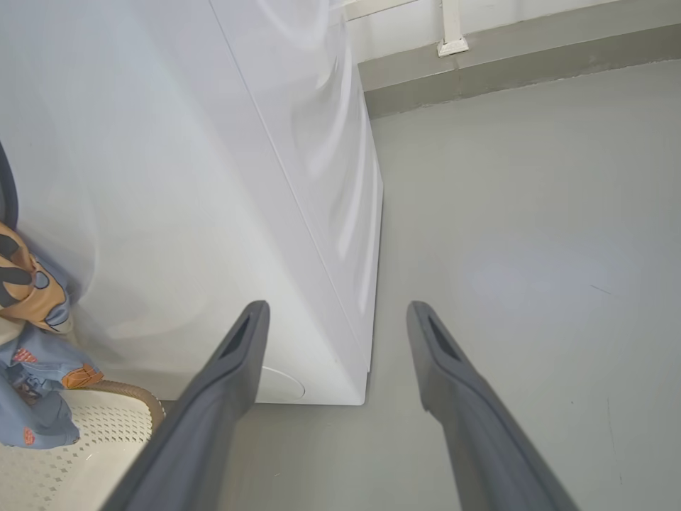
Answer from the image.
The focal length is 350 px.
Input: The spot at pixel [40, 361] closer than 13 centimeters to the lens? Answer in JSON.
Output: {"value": false}
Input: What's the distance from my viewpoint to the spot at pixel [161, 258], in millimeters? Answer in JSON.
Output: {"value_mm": 216}
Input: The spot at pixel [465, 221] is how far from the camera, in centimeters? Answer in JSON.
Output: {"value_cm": 54.1}
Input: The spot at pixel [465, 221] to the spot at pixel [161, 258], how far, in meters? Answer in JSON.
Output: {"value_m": 0.451}
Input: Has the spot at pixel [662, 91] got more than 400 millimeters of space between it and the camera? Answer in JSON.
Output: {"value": true}
